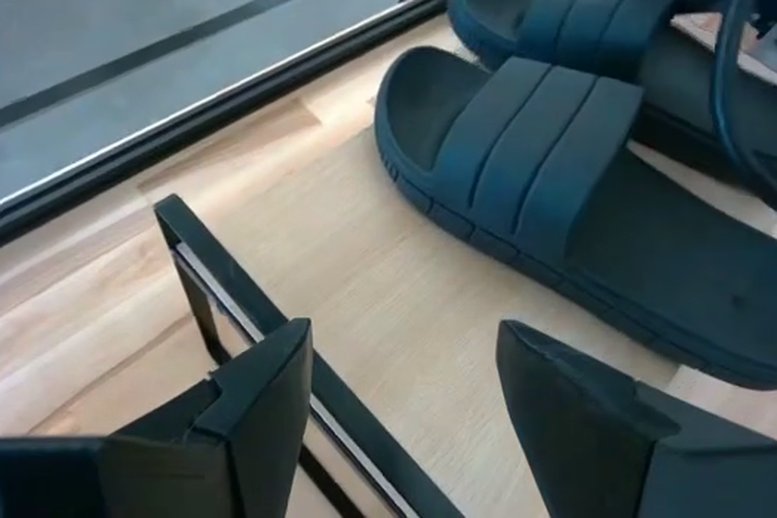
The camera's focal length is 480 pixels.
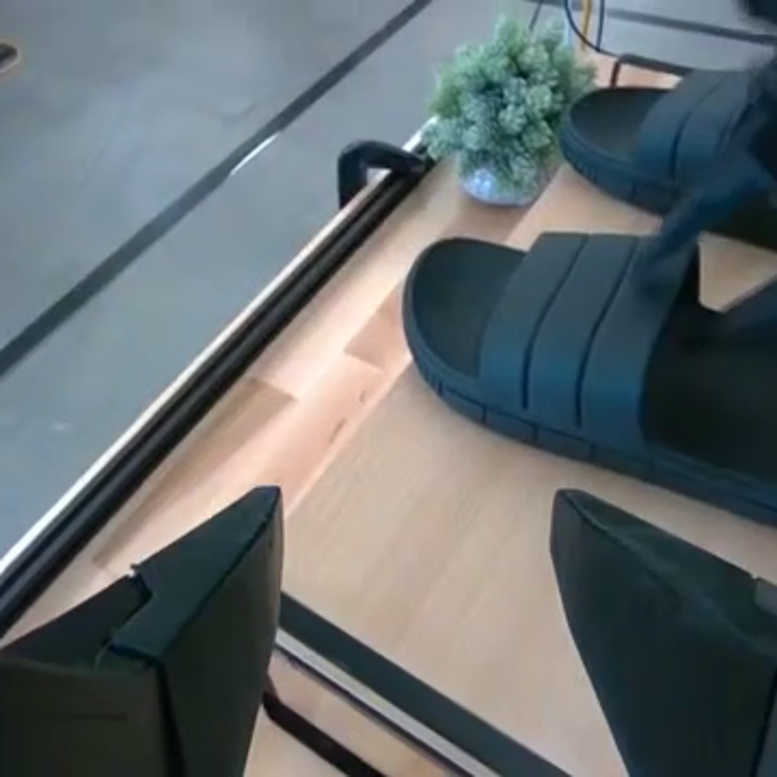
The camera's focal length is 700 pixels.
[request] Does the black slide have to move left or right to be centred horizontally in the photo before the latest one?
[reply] Left
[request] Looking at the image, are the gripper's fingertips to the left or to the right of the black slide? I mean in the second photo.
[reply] Left
